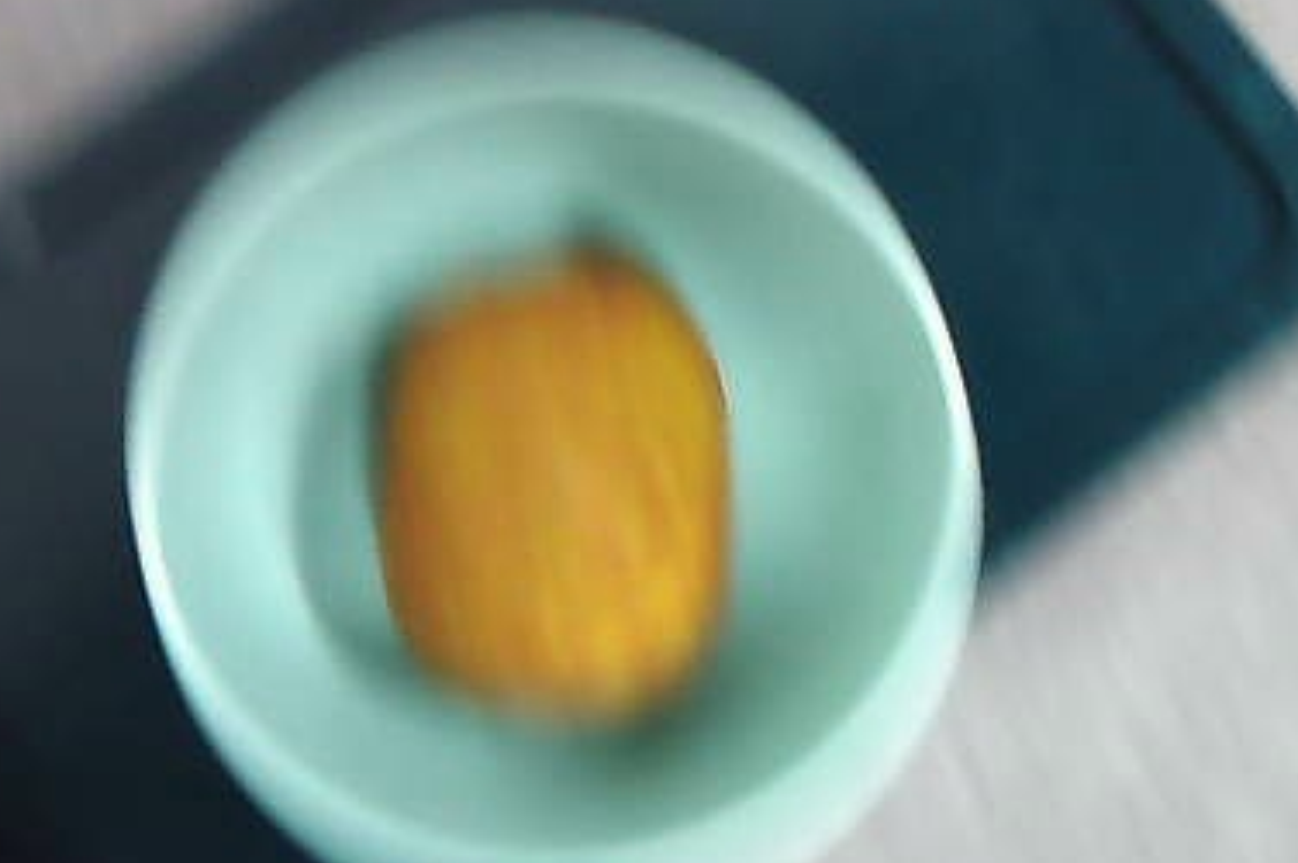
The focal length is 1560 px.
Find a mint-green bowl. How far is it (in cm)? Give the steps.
Location: (498, 139)
Opposite edges: (148, 592), (955, 362)
Apparent size = √((955 − 148)² + (592 − 362)²) = 839 px
Real size ≈ 12.2 cm
Depth = focal length × real size ÷ apparent size = 1560 × 12.2 ÷ 839 = 22.7 cm
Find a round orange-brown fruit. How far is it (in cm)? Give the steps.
Location: (554, 426)
Opposite edges: (554, 260), (554, 716)
Apparent size = 716 − 260 = 456 px
Real size ≈ 7.3 cm
Depth = focal length × real size ÷ apparent size = 1560 × 7.3 ÷ 456 = 25.0 cm
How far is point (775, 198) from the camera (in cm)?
24.4
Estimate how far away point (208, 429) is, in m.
0.24
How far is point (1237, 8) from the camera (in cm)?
30.3
